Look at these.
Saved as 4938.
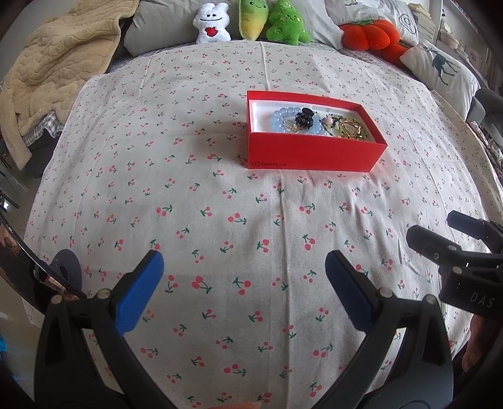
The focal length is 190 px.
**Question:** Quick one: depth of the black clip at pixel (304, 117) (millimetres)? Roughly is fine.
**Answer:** 218 mm.

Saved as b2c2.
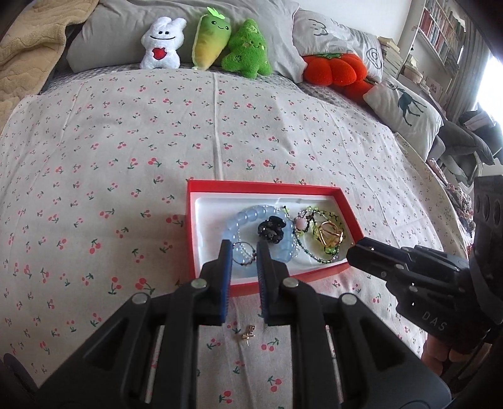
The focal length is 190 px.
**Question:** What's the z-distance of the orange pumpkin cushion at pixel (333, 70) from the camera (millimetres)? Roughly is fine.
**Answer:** 600 mm.

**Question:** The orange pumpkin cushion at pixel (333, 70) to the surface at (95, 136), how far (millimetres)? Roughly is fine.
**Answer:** 824 mm.

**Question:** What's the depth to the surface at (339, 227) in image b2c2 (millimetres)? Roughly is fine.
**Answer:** 199 mm.

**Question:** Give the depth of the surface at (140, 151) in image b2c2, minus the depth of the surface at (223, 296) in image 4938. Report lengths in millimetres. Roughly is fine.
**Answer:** 77 mm.

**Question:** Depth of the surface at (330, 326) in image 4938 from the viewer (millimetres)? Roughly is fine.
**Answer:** 129 mm.

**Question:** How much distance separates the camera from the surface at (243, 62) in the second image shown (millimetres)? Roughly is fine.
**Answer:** 454 mm.

